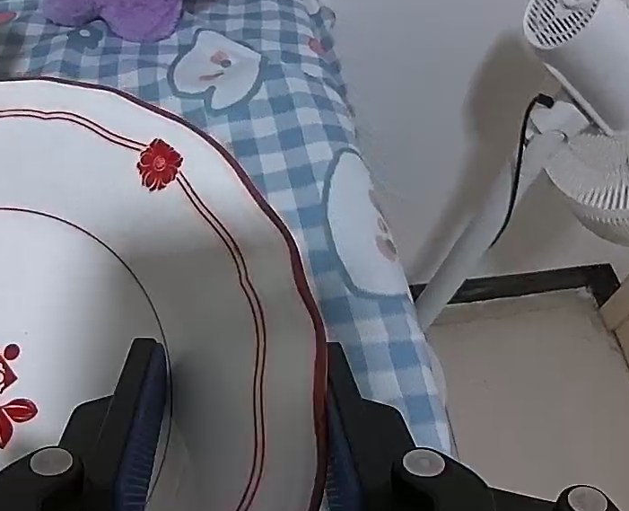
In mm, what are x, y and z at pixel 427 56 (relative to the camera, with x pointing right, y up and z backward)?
(139, 232, -618)

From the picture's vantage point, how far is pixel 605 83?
1.436 ft

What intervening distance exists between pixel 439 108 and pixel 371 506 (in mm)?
677

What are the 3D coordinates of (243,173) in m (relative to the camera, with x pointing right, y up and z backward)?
(-0.016, 0.019, -0.127)

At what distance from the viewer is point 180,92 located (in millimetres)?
350

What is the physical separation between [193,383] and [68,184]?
0.065 meters

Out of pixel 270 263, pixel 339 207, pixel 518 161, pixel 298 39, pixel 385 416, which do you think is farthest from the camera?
pixel 518 161

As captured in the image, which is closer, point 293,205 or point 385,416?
point 385,416

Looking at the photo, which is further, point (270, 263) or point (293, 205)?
point (293, 205)

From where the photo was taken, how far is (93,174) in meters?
0.137

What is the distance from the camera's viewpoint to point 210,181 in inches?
5.02

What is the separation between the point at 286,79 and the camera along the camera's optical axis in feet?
1.182

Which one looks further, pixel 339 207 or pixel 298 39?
pixel 298 39

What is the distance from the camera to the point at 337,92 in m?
0.394

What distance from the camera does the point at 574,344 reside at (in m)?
1.175

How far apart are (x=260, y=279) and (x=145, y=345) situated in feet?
0.091

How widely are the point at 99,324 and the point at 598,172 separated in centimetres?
51.8

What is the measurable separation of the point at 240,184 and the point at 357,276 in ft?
0.558

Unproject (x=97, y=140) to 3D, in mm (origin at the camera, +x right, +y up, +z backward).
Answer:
(-57, 30, -136)

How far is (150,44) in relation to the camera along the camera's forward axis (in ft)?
1.257

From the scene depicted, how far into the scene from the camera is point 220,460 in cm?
10.3

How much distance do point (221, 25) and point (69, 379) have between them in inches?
14.22

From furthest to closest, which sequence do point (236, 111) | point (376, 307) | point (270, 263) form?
point (236, 111)
point (376, 307)
point (270, 263)
